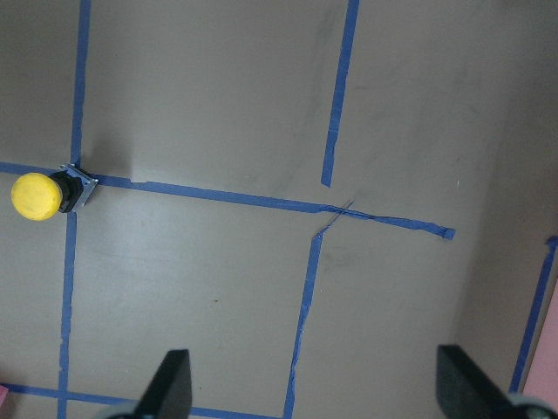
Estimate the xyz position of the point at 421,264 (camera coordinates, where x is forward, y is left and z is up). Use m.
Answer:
(0.414, -0.144, -0.057)

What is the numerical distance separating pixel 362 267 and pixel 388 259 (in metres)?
0.028

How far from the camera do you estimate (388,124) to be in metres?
0.391

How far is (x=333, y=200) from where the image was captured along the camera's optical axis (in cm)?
40.3

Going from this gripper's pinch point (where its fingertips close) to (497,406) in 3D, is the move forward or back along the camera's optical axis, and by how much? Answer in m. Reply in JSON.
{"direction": "back", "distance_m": 0.052}

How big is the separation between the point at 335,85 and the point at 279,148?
79mm

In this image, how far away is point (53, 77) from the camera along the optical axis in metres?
0.382

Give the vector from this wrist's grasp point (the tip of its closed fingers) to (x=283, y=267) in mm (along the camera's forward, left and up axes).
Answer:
(254, 9, -2)

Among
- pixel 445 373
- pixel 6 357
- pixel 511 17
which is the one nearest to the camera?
pixel 445 373

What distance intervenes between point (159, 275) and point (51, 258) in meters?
0.110

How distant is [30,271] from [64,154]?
5.00 inches

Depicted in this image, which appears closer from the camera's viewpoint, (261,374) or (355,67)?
(355,67)

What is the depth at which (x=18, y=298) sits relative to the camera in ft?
1.379

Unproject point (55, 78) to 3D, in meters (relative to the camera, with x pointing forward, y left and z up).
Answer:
(0.382, 0.213, 0.123)

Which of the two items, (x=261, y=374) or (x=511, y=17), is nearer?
(x=511, y=17)

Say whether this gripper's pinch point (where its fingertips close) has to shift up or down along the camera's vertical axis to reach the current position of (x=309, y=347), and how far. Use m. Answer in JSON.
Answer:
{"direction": "down", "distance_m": 0.089}

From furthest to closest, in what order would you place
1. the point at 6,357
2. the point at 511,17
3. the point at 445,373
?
the point at 6,357 > the point at 511,17 > the point at 445,373

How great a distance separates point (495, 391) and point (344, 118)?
310 mm

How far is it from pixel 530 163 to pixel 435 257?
0.427 feet

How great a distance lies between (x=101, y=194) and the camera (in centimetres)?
40.2

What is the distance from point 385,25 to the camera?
37.6cm

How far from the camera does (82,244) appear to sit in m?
0.411

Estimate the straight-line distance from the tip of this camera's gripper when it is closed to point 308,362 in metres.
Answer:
0.292

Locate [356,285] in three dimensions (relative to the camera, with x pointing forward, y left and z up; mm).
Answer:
(418, -77, -78)

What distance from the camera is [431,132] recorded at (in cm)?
39.2

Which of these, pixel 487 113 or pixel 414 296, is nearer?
pixel 487 113

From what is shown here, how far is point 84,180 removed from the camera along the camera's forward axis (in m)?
0.386
